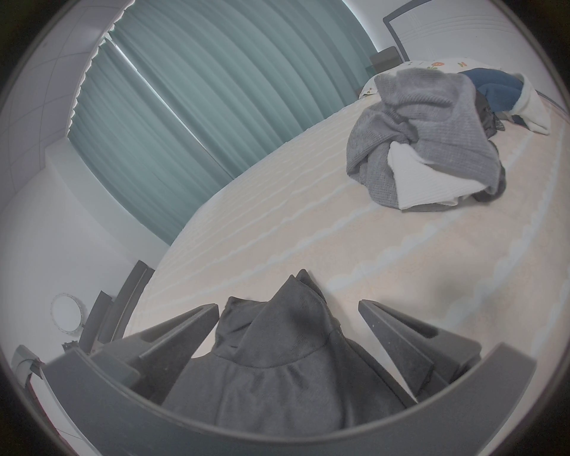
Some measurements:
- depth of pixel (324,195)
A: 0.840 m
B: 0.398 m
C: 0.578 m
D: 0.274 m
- D
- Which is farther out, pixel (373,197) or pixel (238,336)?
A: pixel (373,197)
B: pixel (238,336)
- A
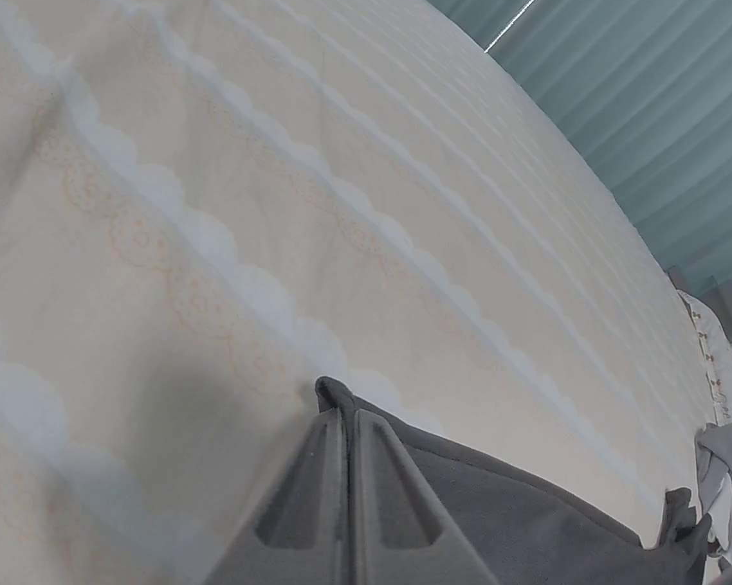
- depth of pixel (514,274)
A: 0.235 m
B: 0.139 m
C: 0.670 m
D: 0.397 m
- A
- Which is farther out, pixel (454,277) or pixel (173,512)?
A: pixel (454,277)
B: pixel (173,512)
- A
